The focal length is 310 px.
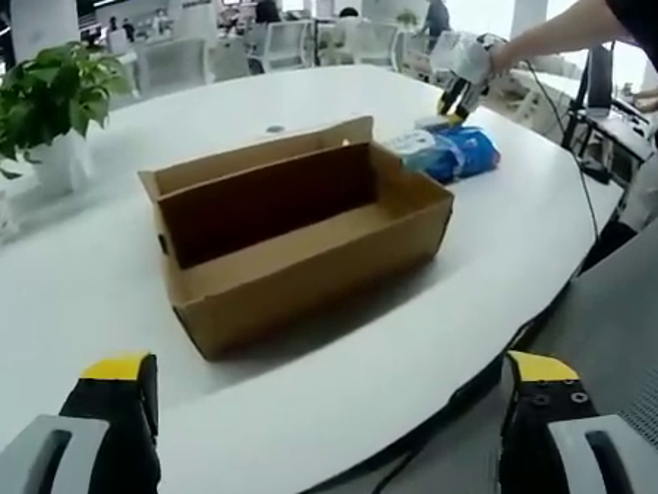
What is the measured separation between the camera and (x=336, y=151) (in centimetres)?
38.5

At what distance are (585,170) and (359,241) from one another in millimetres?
716

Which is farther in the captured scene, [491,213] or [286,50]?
[286,50]

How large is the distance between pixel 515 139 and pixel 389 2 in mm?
6490

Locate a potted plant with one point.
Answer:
(49, 106)

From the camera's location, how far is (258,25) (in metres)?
2.237

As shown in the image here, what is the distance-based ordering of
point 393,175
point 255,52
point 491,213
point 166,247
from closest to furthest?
point 166,247 < point 393,175 < point 491,213 < point 255,52

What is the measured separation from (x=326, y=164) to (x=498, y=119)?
706 mm

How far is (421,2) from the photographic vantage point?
4.416 m

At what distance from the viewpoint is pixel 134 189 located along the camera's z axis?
0.472 m

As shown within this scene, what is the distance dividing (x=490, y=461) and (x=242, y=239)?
36.4cm

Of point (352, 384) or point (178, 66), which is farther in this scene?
point (178, 66)

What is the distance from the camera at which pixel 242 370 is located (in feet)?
0.863

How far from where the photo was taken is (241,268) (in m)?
0.351

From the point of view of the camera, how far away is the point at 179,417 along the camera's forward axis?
0.729 feet

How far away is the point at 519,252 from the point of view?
37.7cm

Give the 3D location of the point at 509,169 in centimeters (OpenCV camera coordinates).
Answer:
(37.0, -15.3, 54.7)

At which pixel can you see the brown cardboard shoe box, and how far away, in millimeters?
[290, 238], 389 millimeters

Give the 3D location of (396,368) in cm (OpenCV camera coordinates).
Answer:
(6.2, 11.3, 26.8)

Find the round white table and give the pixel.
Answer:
[5,326]
